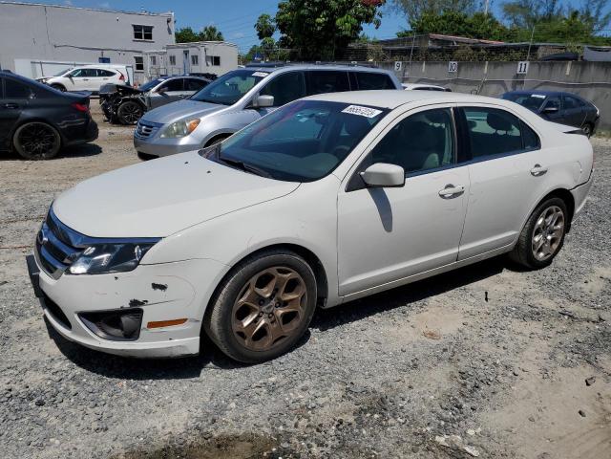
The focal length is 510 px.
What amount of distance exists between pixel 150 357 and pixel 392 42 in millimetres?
39212

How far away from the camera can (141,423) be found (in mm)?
2693

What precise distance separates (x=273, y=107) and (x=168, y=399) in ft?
18.8

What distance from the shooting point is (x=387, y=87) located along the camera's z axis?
28.8ft

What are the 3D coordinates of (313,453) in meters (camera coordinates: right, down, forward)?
(0.04, 1.12, 2.54)

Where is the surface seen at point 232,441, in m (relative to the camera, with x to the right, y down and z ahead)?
(-0.37, 1.08, 2.60)

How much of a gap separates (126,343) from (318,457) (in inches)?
46.8

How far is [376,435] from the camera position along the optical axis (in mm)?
2680

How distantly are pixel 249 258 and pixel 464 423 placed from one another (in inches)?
59.4

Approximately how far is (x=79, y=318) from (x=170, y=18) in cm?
5213

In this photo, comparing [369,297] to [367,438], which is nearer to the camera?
[367,438]

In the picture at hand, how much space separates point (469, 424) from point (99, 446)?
195 cm

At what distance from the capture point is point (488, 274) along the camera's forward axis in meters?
4.82

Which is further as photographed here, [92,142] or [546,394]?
[92,142]

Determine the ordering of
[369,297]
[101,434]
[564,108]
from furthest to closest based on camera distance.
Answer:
[564,108] > [369,297] > [101,434]

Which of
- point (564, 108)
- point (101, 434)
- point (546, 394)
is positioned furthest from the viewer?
point (564, 108)

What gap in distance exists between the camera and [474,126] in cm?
409

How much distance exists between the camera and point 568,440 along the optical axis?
2717 millimetres

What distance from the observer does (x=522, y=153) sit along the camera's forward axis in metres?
4.36

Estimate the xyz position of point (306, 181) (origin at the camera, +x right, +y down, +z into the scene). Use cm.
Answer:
(1, -31, 326)

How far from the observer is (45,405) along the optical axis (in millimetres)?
2787

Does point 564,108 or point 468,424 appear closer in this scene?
point 468,424

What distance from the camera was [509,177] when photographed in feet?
13.6
